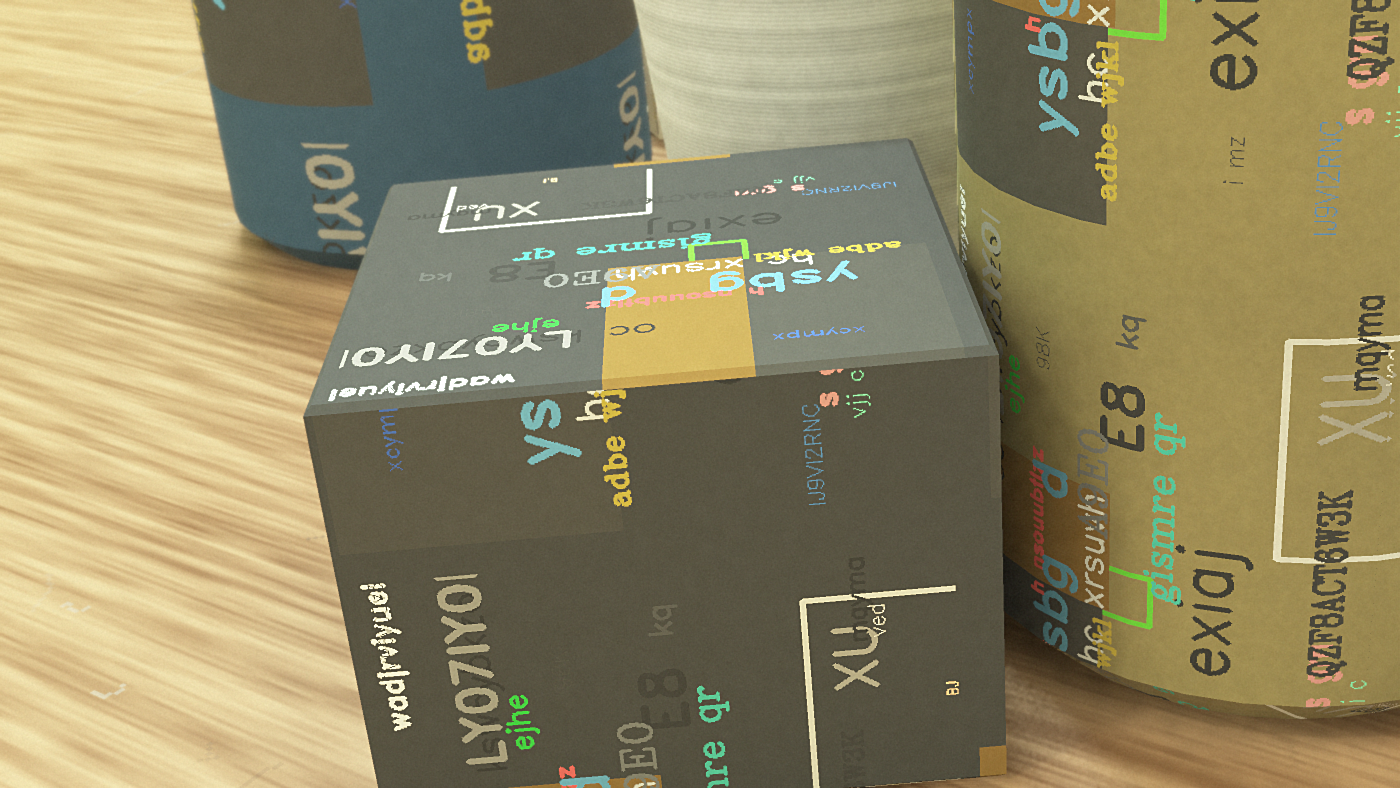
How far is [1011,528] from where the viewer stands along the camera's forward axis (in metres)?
0.215

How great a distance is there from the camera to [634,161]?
370mm

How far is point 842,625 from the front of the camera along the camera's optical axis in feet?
0.635

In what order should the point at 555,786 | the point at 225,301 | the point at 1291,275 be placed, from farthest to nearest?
the point at 225,301
the point at 555,786
the point at 1291,275

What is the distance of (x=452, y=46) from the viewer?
332 millimetres

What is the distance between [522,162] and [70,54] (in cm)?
24.5

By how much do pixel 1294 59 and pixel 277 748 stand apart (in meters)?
0.137

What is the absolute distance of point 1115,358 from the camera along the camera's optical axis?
0.192 metres

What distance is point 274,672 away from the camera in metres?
0.235

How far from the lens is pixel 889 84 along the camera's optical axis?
256 mm

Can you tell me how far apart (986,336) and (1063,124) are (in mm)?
23

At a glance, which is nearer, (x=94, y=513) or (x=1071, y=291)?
(x=1071, y=291)

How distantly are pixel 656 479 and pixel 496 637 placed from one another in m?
0.025

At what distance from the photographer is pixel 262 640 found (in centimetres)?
24.2

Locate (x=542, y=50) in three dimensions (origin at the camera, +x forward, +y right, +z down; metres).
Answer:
(0.341, -0.029, -0.063)

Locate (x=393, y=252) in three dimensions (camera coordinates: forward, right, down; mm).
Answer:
(218, -36, -17)

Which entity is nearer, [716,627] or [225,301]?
[716,627]

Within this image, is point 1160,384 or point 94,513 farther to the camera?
point 94,513

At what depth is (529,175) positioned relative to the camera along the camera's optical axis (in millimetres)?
239

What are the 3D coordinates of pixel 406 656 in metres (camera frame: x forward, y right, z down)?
(0.194, -0.031, 0.027)

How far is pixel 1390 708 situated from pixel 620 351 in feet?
0.314

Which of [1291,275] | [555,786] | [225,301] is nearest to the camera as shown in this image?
[1291,275]
